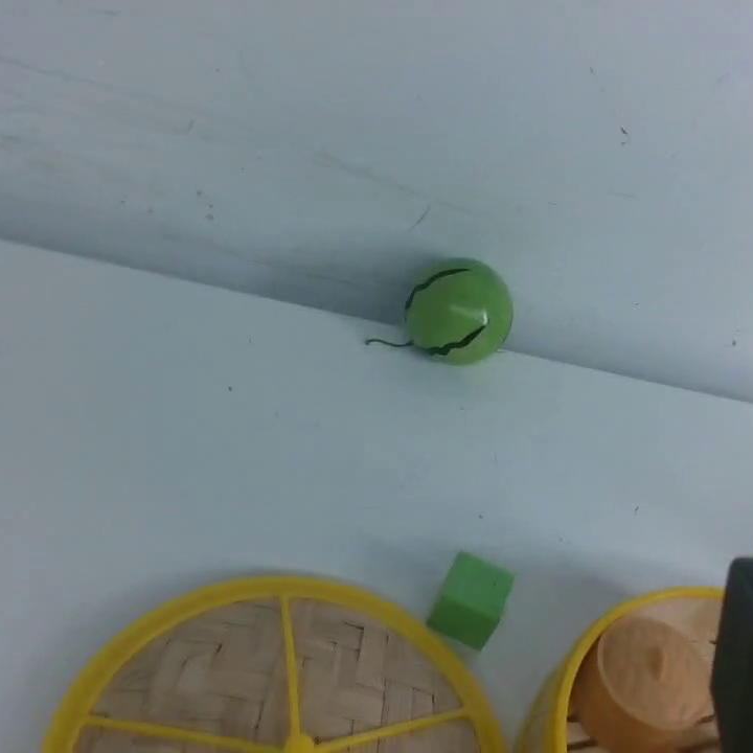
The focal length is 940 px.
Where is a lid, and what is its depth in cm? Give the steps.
Position in the image: (236, 680)
Opposite edges: (88, 664), (462, 664)
Span in the image = 462 - 88 = 374 px
True span: about 19.3 cm
Distance = focal length * true span / span in the image = 940 * 19.3 / 374 = 48.5 cm
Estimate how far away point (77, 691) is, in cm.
45.6
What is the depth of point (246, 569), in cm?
54.0
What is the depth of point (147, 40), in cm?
59.1
